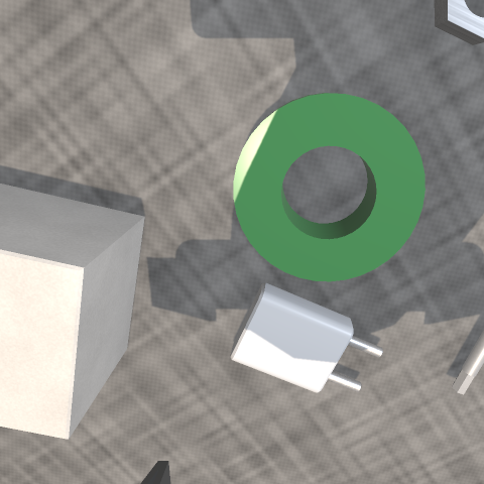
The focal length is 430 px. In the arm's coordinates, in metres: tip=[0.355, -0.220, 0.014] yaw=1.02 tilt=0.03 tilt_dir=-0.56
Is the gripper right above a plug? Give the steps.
Plug: pixel (296, 340)
Going straight down, the gripper lands at: (317, 348)
Gap right in the image ~ -0.008 m
Gap up in the image ~ 0.003 m
Image right, in the arm's axes = (cos(yaw), sin(yaw)) = (cos(1.02), sin(1.02)) = (0.523, 0.852)
Image up, in the arm's axes = (-sin(yaw), cos(yaw)) = (-0.852, 0.523)
Move = gap right * image right + gap up * image up = -0.008 * (0.523, 0.852) + 0.003 * (-0.852, 0.523) = (-0.007, -0.005) m
New position = tip + move = (0.355, -0.220) + (-0.007, -0.005) = (0.348, -0.225) m
Distance to move = sqrt((-0.007)**2 + (-0.005)**2) = 0.009 m
Lined up (within 0.02 m)? 0.009 < 0.02, so yes
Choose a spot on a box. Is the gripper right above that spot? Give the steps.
Box: pixel (43, 305)
Going straight down, the gripper lands at: (317, 348)
Gap right in the image ~ -0.080 m
Gap up in the image ~ 0.039 m
Image right, in the arm's axes = (cos(yaw), sin(yaw)) = (cos(1.02), sin(1.02)) = (0.523, 0.852)
Image up, in the arm's axes = (-sin(yaw), cos(yaw)) = (-0.852, 0.523)
Move = gap right * image right + gap up * image up = -0.080 * (0.523, 0.852) + 0.039 * (-0.852, 0.523) = (-0.075, -0.048) m
New position = tip + move = (0.355, -0.220) + (-0.075, -0.048) = (0.280, -0.268) m
Distance to move = sqrt((-0.075)**2 + (-0.048)**2) = 0.089 m
Lined up (within 0.02 m)? 0.089 >= 0.02, so no
